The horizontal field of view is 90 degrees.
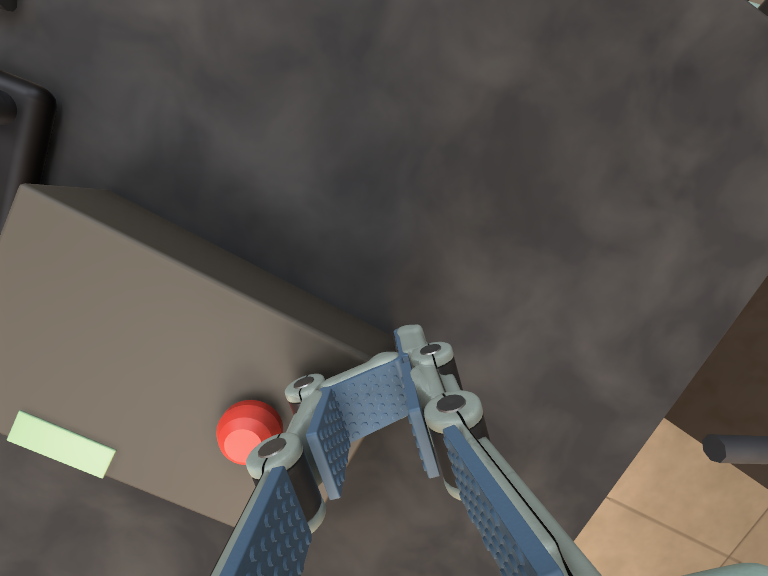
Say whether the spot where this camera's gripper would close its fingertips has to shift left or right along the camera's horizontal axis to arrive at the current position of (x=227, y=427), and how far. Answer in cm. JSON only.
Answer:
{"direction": "left", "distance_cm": 6.2}

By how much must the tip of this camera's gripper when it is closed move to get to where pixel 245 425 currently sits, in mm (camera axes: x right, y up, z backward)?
(-55, -16, 18)

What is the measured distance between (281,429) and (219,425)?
0.95 inches

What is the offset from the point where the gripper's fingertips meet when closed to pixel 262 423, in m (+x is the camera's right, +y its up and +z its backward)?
(-0.049, -0.016, 0.016)

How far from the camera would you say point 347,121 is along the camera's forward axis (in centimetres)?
18.7

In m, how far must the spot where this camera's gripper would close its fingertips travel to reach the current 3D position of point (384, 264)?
0.061

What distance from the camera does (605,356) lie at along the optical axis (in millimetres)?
220

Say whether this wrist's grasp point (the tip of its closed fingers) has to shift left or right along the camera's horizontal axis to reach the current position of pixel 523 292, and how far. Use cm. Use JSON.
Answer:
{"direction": "right", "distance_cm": 7.5}

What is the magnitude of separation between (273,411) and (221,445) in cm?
2.2

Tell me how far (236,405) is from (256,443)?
0.057 feet

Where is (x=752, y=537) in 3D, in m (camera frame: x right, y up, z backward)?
(1.111, -0.752, -1.161)

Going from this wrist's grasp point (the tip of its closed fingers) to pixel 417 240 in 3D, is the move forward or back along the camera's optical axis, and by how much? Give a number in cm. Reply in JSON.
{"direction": "forward", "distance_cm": 3.4}

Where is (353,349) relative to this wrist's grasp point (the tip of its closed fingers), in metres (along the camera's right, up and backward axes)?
(-0.014, 0.012, 0.007)

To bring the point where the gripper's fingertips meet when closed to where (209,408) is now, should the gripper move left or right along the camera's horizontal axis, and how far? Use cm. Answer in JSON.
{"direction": "left", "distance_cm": 7.4}

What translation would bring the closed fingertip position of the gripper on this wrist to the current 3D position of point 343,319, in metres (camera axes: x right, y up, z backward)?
(-0.021, 0.022, -0.023)

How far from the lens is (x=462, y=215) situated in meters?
0.199

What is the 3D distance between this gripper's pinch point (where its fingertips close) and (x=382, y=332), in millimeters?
40

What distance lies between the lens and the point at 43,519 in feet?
0.723

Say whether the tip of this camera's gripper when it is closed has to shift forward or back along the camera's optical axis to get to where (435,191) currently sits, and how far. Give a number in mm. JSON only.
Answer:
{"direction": "forward", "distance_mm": 30}

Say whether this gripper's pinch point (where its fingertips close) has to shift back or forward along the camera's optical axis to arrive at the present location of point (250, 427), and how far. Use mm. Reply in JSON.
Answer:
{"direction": "back", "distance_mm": 18}
